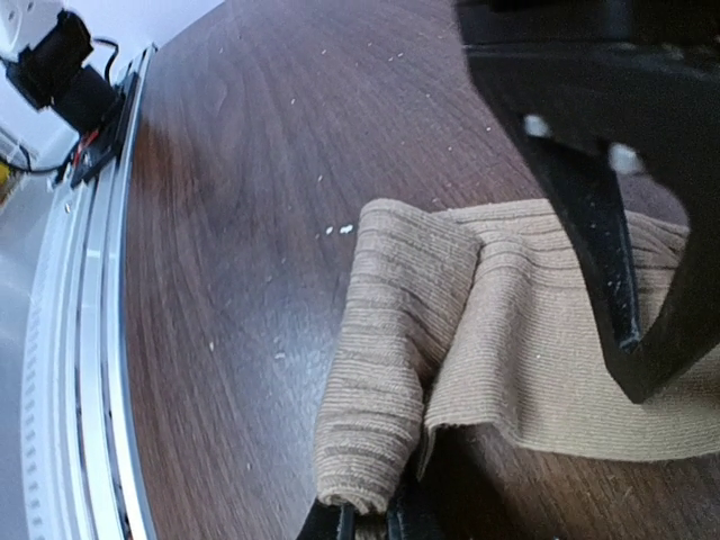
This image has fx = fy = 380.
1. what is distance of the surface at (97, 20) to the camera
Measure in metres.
around 0.39 m
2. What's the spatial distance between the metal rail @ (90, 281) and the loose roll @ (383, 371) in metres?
around 0.21 m
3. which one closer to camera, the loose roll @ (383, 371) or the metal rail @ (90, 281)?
the loose roll
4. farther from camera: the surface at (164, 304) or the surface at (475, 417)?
the surface at (164, 304)
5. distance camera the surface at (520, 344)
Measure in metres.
around 0.10 m
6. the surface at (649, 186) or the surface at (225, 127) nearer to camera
the surface at (649, 186)
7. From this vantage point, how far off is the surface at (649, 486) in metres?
around 0.07 m
